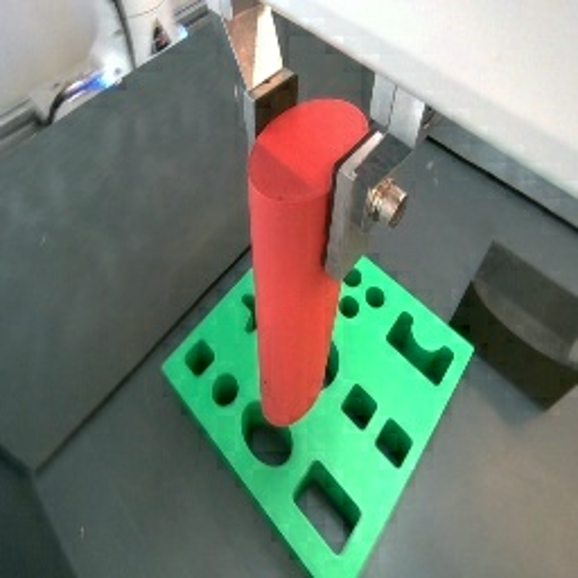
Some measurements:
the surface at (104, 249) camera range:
39 cm
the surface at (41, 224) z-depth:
35 cm
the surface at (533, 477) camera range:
35 cm
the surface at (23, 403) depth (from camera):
36 cm
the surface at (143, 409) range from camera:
40 cm
